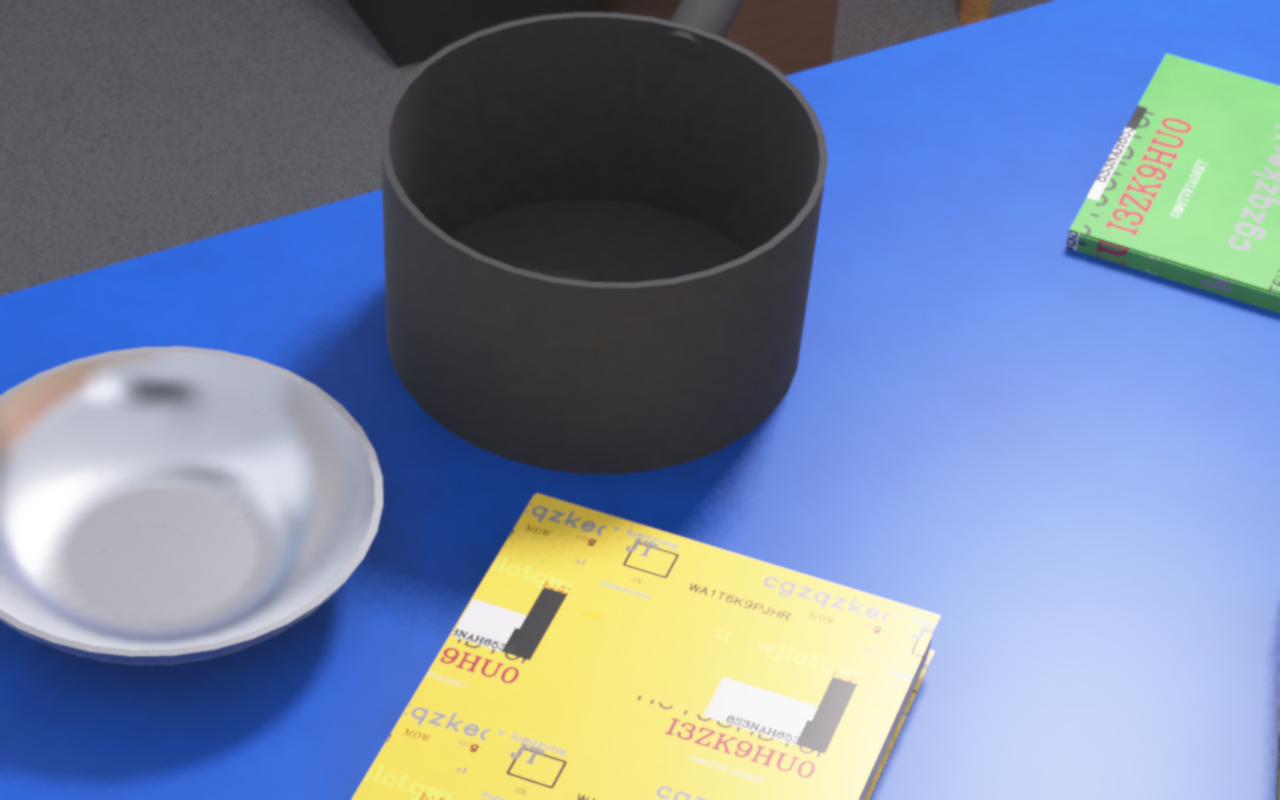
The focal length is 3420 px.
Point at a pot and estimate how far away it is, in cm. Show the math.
Position in the image: (600, 200)
Opposite edges: (384, 245), (817, 231)
Apparent size = √((817 - 384)² + (245 - 231)²) = 433 px
True size ≈ 16.4 cm
Depth = focal length × true size / apparent size = 3420 × 16.4 / 433 = 129.5 cm
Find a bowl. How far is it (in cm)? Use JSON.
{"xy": [176, 503], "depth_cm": 127.0}
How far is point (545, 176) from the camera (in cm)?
140.5
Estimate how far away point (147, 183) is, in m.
2.875
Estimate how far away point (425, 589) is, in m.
1.249
